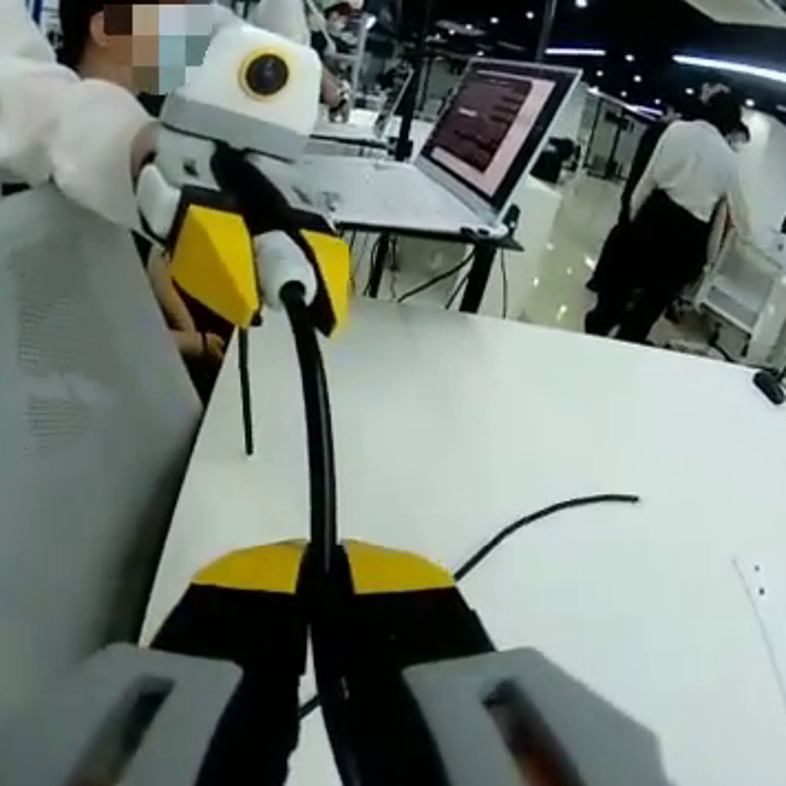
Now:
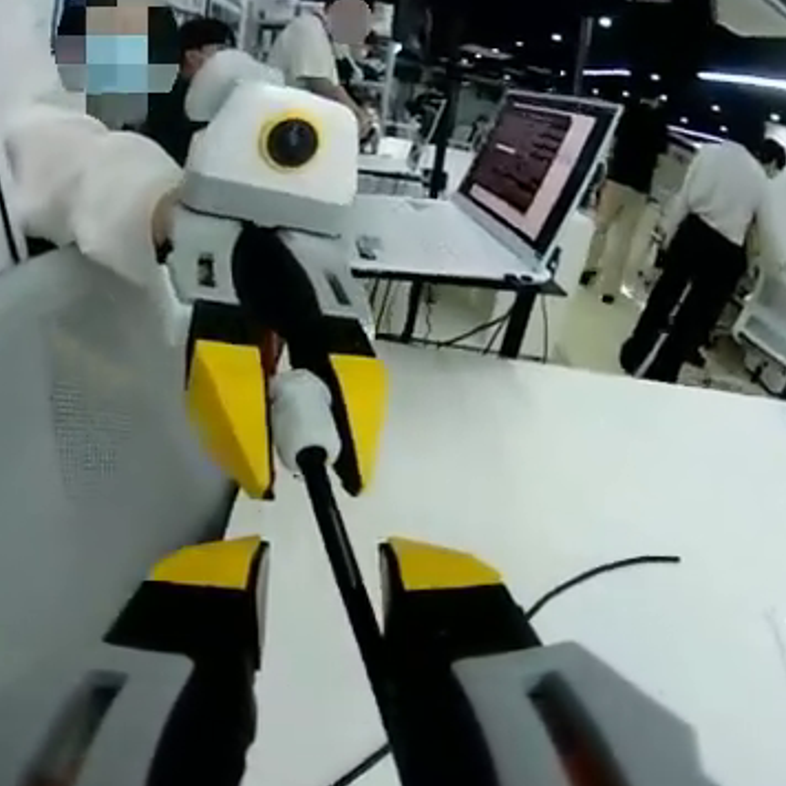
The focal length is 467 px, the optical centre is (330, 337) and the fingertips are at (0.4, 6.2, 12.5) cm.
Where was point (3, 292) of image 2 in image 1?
out of view
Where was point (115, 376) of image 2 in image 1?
[85, 317]
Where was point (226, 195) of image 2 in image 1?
[205, 116]
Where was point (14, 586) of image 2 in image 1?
out of view
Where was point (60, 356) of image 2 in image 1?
[32, 293]
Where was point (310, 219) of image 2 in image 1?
[277, 144]
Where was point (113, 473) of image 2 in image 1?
[82, 412]
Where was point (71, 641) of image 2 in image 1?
[42, 586]
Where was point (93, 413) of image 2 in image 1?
[63, 350]
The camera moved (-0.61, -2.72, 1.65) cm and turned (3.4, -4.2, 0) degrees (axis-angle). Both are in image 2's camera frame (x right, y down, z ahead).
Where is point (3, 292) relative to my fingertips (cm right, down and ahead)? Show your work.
Match in image 1: out of view, so can't triangulate
Estimated depth ≈ 22.0 cm
Right of the camera ≈ -18.9 cm
Down from the camera ≈ -2.6 cm
Offset = (right, down, depth) − fingertips = (-18.9, -2.6, 22.0) − (0.4, 6.2, 12.5) = (-19.3, -8.8, 9.5) cm
Would closing now pinch that exact spot? no
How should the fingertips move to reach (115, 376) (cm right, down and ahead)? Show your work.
Match in image 1: (85, 317)
Lens distortion: too large to triangulate
Estimated depth ≈ 29.9 cm
Right of the camera ≈ -14.9 cm
Down from the camera ≈ 2.7 cm
Offset = (right, down, depth) − fingertips = (-14.9, 2.7, 29.9) − (0.4, 6.2, 12.5) = (-15.3, -3.5, 17.4) cm
Would closing now pinch that exact spot? no
